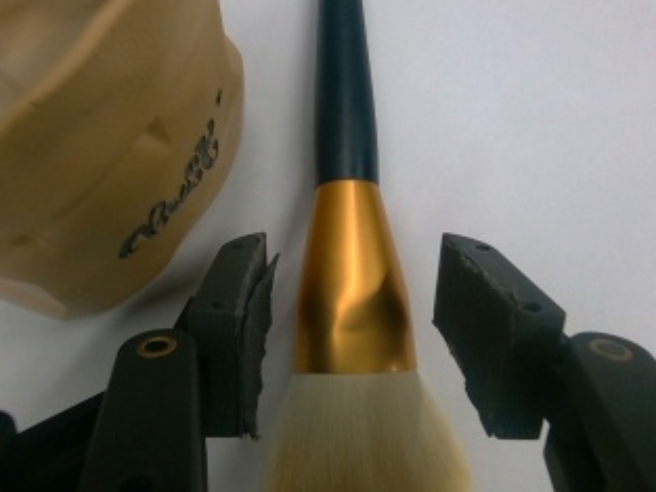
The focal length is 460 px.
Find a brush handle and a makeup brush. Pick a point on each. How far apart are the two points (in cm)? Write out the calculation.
Brush handle: at (342, 88), depth ≈ 10.6 cm
Makeup brush: at (365, 438), depth ≈ 8.0 cm
Offset in the image plane ≈ 7.0 cm
Depth offset = 10.6 − 8.0 = 2.6 cm
Straight-line distance = √(offset in the image plane² + depth offset²) = √(7.0² + 2.6²) = 7.5 cm
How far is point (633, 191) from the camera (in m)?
0.138
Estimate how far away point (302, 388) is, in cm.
8.8
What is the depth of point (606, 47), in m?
0.145
